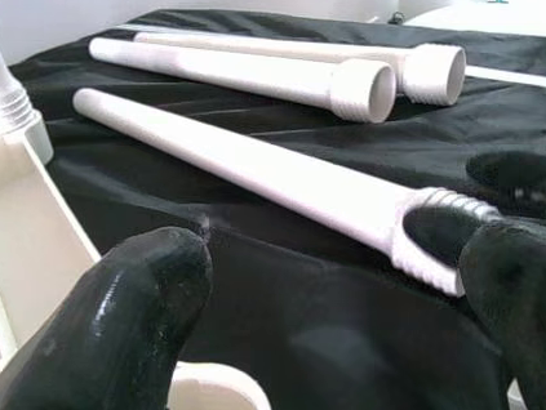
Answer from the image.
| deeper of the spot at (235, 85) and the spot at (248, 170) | spot at (235, 85) |
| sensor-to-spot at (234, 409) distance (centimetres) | 17.3 |
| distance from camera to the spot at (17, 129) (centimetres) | 35.8 |
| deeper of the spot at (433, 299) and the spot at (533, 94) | spot at (533, 94) |
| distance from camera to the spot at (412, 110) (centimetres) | 42.6 |
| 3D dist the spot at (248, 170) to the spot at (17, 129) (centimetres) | 16.7 |
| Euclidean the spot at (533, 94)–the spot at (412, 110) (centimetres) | 11.7 |
